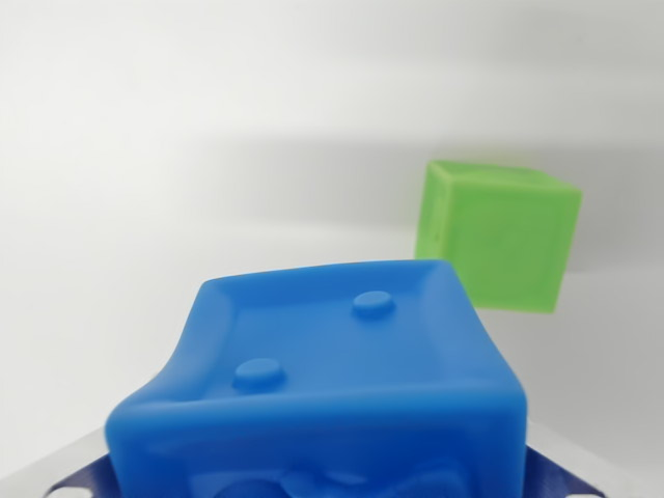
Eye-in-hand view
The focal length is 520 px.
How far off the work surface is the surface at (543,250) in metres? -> 0.052
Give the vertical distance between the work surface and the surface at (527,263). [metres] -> 0.052
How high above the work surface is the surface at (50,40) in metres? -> 0.000
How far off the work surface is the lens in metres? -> 0.257
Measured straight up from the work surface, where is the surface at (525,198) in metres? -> 0.051
